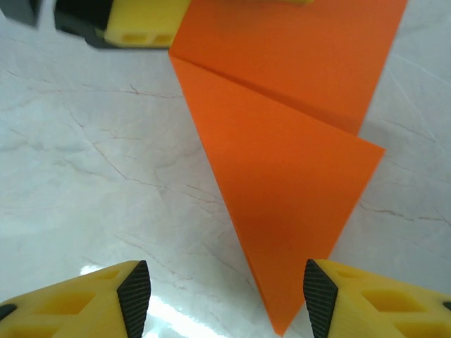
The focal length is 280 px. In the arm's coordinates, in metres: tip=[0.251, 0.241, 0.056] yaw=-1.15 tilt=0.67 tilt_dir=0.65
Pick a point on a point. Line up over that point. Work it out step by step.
Point: at (289, 232)
Going straight down, the gripper lands at: (242, 257)
Error right in the image ≈ 0.023 m
Error up in the image ≈ 0.013 m
Image right, in the arm's axes = (cos(yaw), sin(yaw)) = (cos(-1.15), sin(-1.15)) = (0.408, -0.913)
Image up, in the arm's axes = (-sin(yaw), cos(yaw)) = (0.913, 0.408)
Move = error right · image right + error up · image up = 0.023 · (0.408, -0.913) + 0.013 · (0.913, 0.408) = (0.021, -0.016) m
New position = tip + move = (0.251, 0.241) + (0.021, -0.016) = (0.272, 0.225) m
Length of the move = √(0.021² + (-0.016)²) = 0.026 m
Lined up before moving (within 0.02 m)? 0.026 ≥ 0.02, so no
